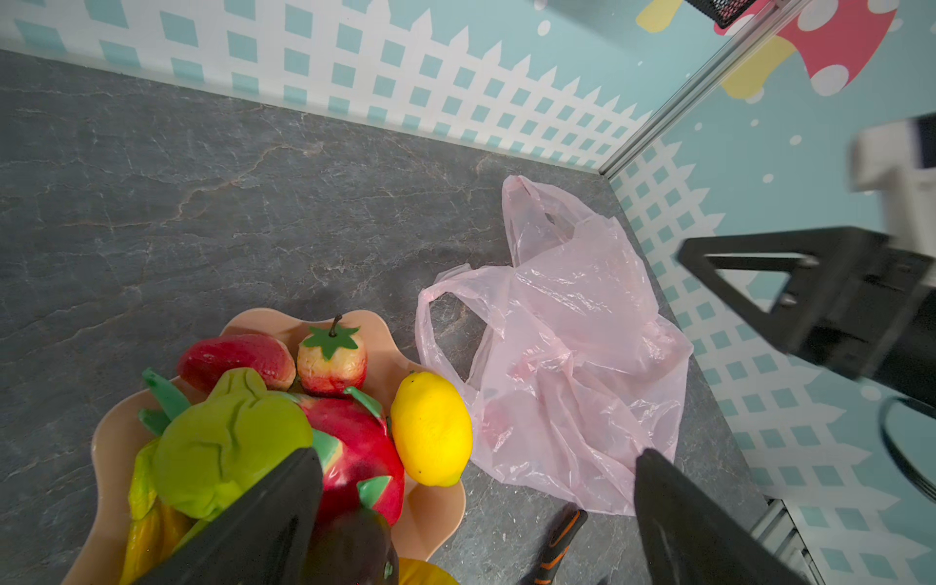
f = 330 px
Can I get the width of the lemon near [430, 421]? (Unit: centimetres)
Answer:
6 cm
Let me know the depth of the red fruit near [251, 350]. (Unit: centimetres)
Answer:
23 cm
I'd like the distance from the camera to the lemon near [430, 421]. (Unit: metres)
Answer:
0.26 m
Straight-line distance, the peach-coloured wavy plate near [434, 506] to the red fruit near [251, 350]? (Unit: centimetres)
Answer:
19 cm
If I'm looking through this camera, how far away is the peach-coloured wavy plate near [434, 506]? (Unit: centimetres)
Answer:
28 cm
